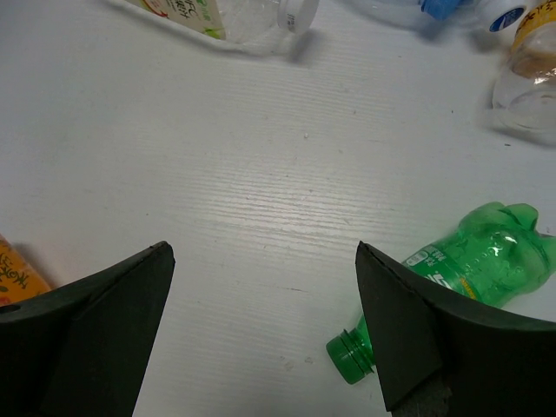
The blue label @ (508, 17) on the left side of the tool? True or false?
False.

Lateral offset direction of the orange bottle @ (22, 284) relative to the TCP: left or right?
Left.

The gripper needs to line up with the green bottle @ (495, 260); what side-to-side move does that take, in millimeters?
Right: 142 mm.

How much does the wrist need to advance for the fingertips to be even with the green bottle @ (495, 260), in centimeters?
About 3.0 cm.

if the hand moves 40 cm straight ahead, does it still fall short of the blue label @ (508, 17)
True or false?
False.

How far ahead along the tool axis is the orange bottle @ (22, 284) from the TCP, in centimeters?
About 3.2 cm.

